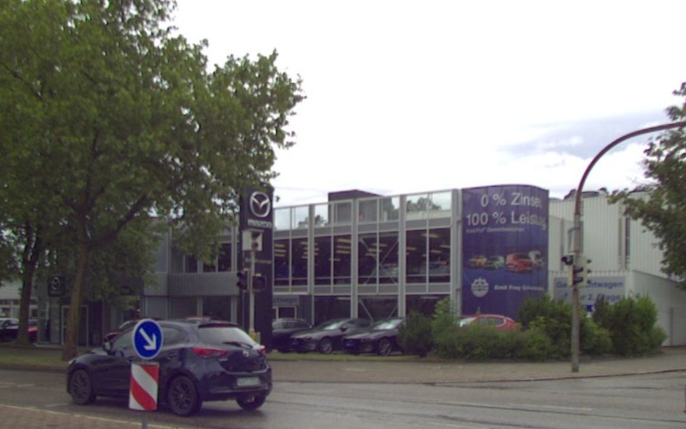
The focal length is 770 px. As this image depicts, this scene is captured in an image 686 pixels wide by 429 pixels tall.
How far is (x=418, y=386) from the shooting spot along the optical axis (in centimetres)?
1869

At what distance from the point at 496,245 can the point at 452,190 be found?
3053 mm

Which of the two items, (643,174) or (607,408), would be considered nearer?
(607,408)

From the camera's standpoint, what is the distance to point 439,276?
34.2m

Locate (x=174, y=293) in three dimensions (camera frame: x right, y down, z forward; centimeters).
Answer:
(-930, 422, 4176)

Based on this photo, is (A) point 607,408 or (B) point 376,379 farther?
(B) point 376,379

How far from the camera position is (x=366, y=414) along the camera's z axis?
12.0 m

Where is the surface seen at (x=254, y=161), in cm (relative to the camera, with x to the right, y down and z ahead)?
(-308, -176, 2670)

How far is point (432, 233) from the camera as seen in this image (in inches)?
1428

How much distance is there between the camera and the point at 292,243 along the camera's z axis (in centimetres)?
3998

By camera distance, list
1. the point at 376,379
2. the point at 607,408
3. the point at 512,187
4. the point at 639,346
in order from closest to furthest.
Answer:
the point at 607,408 < the point at 376,379 < the point at 639,346 < the point at 512,187

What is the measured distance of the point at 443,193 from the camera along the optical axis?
110ft

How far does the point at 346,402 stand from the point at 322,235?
2255 centimetres

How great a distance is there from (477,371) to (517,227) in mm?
11317

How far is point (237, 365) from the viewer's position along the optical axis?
10.8 m

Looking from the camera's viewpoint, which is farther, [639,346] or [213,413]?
[639,346]

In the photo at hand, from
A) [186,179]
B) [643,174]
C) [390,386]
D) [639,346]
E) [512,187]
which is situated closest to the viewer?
[390,386]

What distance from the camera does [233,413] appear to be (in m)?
10.7

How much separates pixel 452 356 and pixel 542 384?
432 cm

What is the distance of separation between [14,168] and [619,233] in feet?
113

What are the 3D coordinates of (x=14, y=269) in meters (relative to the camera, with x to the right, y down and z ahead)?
(-14.62, 2.28, 33.13)

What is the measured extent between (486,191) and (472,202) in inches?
29.2

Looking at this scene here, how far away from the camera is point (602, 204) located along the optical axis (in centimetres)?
4513
